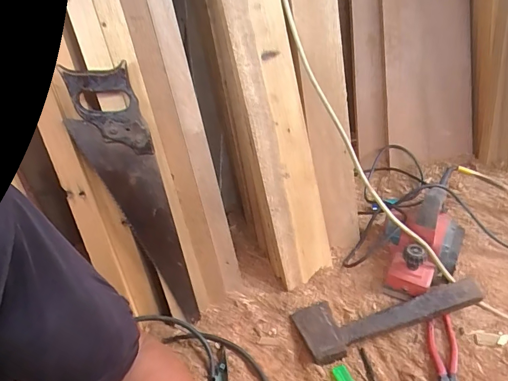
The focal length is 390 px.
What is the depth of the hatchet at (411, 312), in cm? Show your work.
Edges: (307, 347), (473, 279)
True span ≈ 33.2 cm
Span in the image = sqrt((473 - 307)^2 + (347 - 279)^2) = 179 px
Depth = focal length * true span / span in the image = 390 * 33.2 / 179 = 72.3 cm
